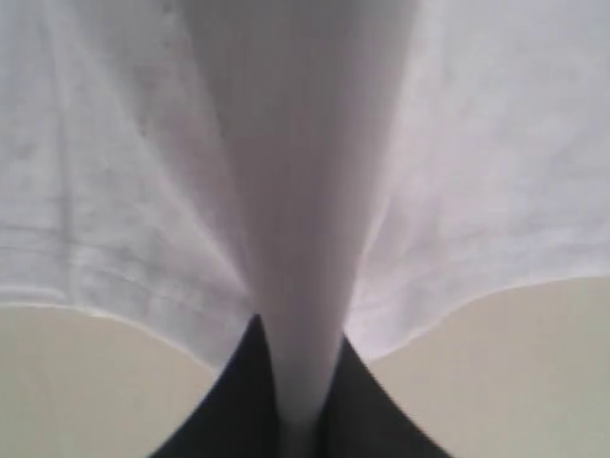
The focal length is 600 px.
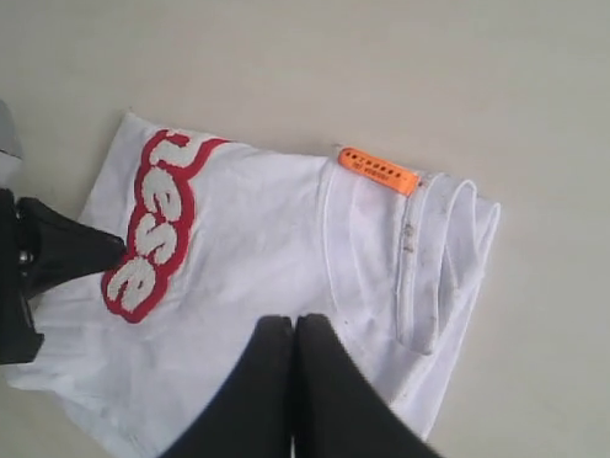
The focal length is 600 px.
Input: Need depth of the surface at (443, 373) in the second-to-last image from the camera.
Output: about 23.2 cm
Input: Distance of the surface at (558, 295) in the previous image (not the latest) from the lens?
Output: about 22.5 cm
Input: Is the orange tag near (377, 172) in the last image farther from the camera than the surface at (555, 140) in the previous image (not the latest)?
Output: yep
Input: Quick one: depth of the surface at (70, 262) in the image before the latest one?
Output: about 21.4 cm
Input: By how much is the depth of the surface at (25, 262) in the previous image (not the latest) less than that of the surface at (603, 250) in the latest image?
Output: 12.7 cm
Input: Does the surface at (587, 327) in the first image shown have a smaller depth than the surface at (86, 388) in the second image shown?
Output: yep
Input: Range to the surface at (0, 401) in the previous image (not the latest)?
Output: about 22.9 cm
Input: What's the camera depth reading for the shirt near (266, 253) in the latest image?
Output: about 43.4 cm
